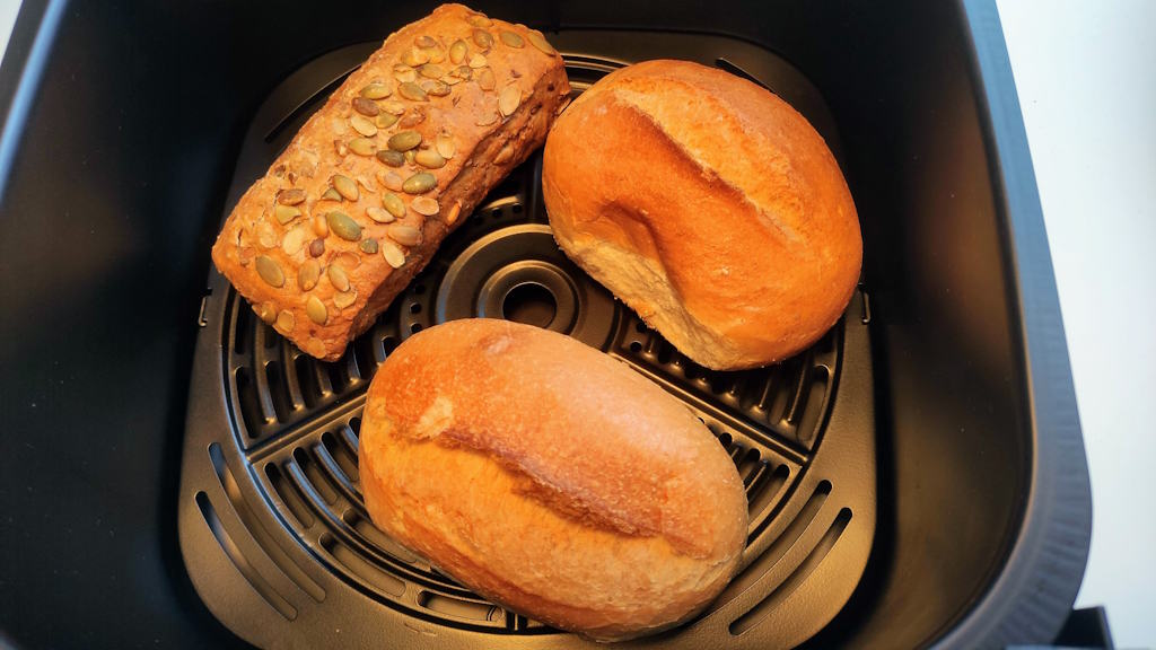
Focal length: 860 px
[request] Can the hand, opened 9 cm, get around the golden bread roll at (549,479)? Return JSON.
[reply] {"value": true}
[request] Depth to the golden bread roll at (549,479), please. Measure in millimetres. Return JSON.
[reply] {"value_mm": 215}
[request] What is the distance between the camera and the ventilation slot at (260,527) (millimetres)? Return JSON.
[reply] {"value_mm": 269}
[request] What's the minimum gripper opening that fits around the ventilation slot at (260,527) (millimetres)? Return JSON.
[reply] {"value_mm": 5}
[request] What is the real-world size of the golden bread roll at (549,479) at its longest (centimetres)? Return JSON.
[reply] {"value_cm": 10.6}
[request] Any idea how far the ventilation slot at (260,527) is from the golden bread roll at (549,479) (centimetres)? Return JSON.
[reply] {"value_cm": 11.0}
